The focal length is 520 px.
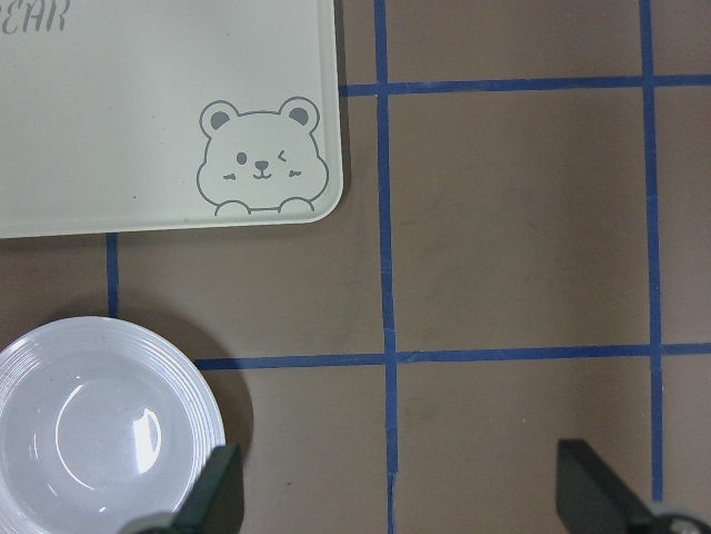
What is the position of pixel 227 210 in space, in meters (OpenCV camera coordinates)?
(-0.116, -0.050, 0.459)

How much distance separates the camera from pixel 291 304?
0.46 metres

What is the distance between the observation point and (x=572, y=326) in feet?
1.53

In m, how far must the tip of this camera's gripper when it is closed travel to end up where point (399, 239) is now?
0.31

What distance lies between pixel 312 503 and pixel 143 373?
19.0 cm

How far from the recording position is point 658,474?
0.47 m

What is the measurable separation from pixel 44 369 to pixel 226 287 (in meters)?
0.17

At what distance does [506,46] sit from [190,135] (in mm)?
290

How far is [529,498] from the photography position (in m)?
0.47

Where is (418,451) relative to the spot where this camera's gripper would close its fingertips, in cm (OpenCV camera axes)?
(4.3, 10.9, 30.8)

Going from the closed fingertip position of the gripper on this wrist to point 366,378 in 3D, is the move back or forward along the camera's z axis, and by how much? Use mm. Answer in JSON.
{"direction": "forward", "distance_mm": 306}

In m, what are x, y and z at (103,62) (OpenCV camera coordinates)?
(-0.224, -0.180, 0.455)

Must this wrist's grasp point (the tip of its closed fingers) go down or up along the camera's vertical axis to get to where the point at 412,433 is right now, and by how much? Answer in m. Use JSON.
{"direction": "down", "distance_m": 0.092}

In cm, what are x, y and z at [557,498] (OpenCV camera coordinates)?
(5.7, 6.6, 14.7)

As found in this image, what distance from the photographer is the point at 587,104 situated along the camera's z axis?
459 millimetres

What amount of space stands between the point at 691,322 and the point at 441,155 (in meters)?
0.27

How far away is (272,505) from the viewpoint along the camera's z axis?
46.8 centimetres

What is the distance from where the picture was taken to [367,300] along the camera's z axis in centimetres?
46.4

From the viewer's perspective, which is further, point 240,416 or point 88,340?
point 240,416

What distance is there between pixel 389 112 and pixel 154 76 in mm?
209

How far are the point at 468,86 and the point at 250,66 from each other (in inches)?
7.60

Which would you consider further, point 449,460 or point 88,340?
point 449,460

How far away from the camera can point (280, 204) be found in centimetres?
45.8

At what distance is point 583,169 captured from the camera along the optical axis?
461 millimetres
